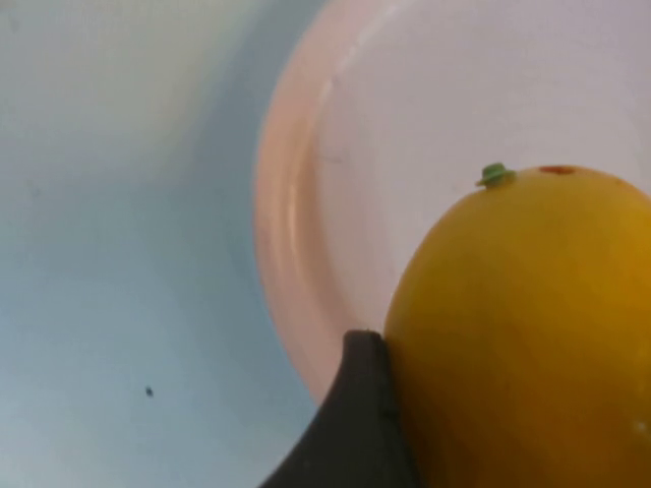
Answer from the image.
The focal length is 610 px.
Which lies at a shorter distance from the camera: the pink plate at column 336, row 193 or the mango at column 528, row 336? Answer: The mango
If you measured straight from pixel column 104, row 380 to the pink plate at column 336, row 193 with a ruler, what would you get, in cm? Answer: ~11.3 centimeters
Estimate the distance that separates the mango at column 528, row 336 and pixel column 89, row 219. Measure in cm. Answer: ~18.3 centimeters
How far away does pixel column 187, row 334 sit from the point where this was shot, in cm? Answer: ~22.7 centimeters
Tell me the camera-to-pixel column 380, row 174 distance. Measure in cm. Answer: ~21.1 centimeters
